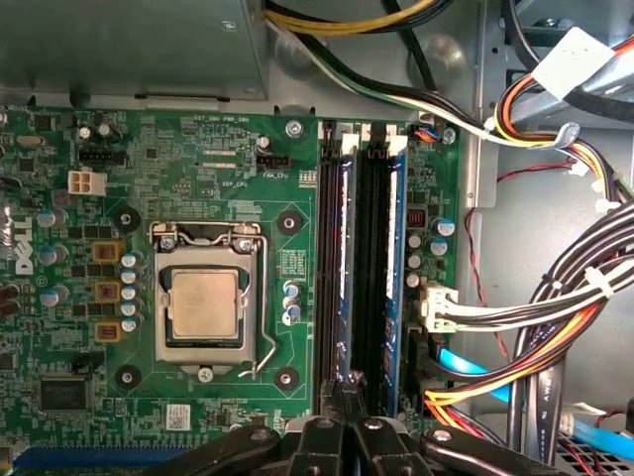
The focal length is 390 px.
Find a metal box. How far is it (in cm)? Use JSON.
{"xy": [128, 45], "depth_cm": 12.9}
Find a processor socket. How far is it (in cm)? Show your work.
Position in the image: (203, 306)
Edge pixels: (205, 270), (205, 338)
Size in pixels = 338 − 270 = 68 px
Actual size ≈ 3.2 cm
Distance = focal length × actual size ÷ size in pixels = 390 × 3.2 ÷ 68 = 18.4 cm
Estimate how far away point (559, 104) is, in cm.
13.2
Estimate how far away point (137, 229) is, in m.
0.181
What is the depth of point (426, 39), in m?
0.194
